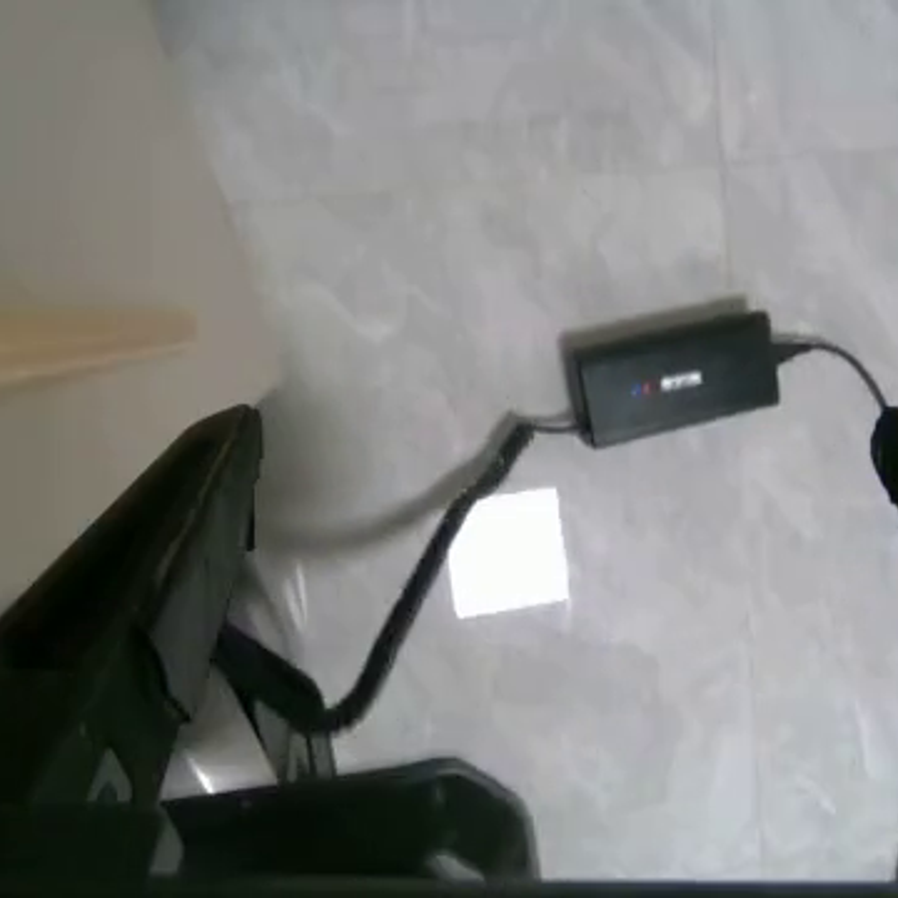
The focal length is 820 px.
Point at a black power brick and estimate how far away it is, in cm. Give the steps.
Location: (669, 377)
Endpoints: (574, 400), (773, 354)
Size in pixels = √((773 - 574)² + (400 - 354)²) = 204 px
Real size ≈ 21.3 cm
Distance = focal length × real size / size in pixels = 820 × 21.3 / 204 = 85.6 cm
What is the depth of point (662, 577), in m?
0.892
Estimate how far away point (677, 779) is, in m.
0.960
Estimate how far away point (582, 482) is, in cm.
85.2
